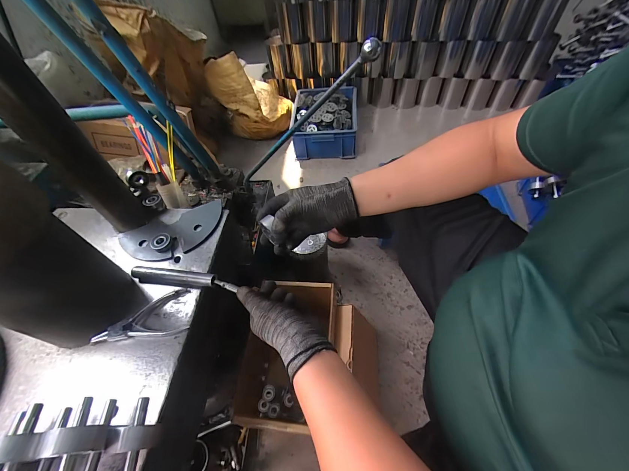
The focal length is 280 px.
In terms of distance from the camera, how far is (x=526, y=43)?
1.283 m

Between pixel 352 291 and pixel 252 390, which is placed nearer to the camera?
pixel 252 390

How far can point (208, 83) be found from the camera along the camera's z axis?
47.04 inches

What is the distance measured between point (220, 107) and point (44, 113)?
1181 millimetres

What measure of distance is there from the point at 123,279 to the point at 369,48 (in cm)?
51.7

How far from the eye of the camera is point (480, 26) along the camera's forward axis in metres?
1.271

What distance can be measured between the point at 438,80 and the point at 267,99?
91.0cm

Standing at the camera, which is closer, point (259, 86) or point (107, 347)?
point (107, 347)

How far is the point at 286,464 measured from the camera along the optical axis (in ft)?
2.145

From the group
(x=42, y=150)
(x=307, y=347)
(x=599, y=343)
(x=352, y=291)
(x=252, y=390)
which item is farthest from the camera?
(x=352, y=291)

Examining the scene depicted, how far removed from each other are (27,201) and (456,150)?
0.531 meters

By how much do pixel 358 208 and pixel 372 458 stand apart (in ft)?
1.028

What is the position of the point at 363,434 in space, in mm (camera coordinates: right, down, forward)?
(46, 189, 263)

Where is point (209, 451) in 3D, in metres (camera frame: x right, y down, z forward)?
(-0.245, 0.506, 0.648)

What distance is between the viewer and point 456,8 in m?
1.261

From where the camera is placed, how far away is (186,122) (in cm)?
106.1

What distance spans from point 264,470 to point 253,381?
0.627ft

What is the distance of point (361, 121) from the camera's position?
150.9 centimetres

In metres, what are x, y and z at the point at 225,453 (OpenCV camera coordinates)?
(-0.208, 0.511, 0.649)

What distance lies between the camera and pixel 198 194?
0.701m

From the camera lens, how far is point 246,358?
731 mm

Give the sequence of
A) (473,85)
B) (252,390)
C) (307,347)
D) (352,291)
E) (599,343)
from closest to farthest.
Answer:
(599,343)
(307,347)
(252,390)
(352,291)
(473,85)

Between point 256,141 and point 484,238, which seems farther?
point 256,141
